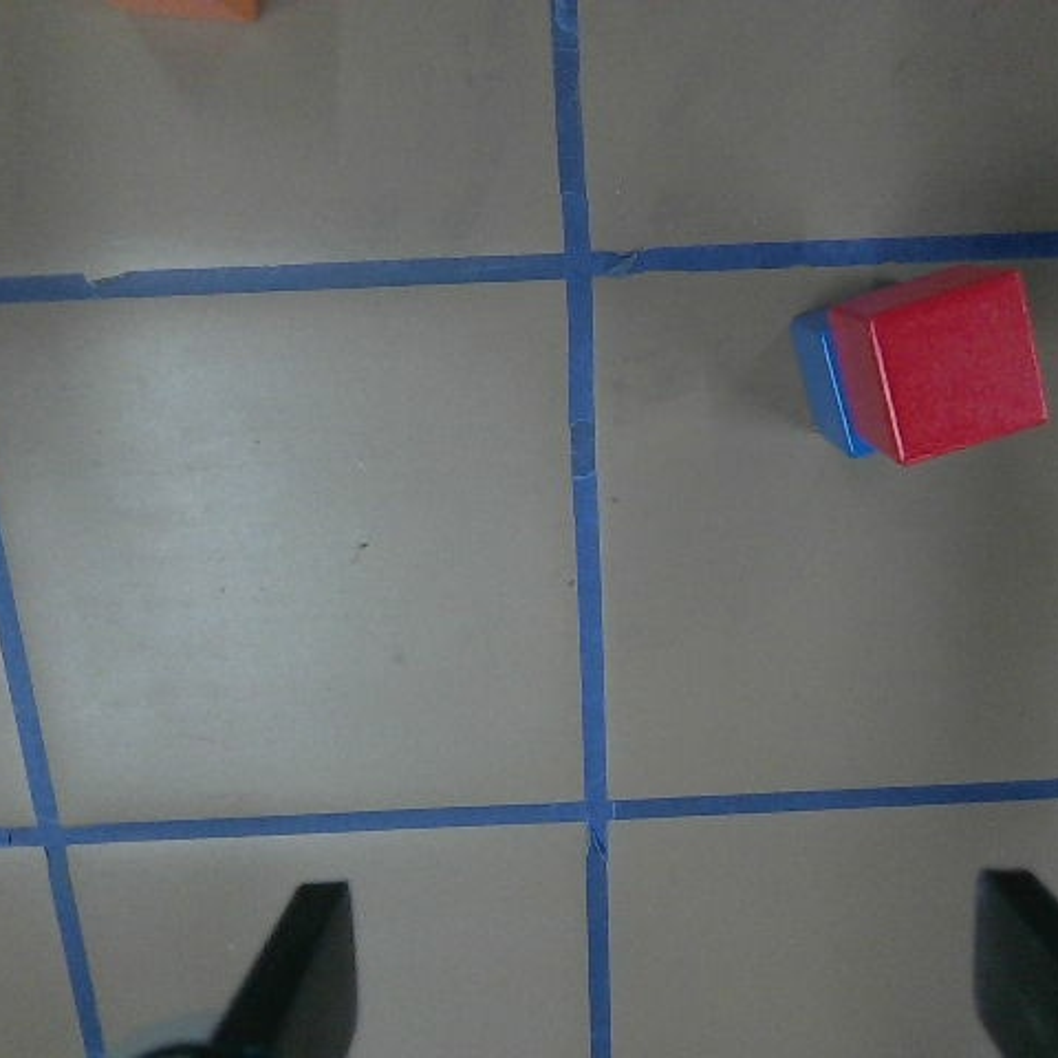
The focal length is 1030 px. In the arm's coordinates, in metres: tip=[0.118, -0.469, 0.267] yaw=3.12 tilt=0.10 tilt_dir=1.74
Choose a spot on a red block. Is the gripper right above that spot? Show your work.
Red block: pixel (937, 353)
Spot straight below the gripper: (598, 530)
Error right in the picture ≈ 0.106 m
Error up in the picture ≈ 0.074 m
Picture right, in the arm's axes = (cos(yaw), sin(yaw)) = (cos(3.12), sin(3.12)) = (-1.000, 0.022)
Picture up, in the arm's axes = (-sin(yaw), cos(yaw)) = (-0.022, -1.000)
Move = error right * picture right + error up * picture up = 0.106 * (-1.000, 0.022) + 0.074 * (-0.022, -1.000) = (-0.108, -0.072) m
Goal = tip + move = (0.118, -0.469) + (-0.108, -0.072) = (0.010, -0.541) m
Length of the move = sqrt((-0.108)^2 + (-0.072)^2) = 0.130 m
Lined up (within 0.02 m)? 0.130 >= 0.02, so no
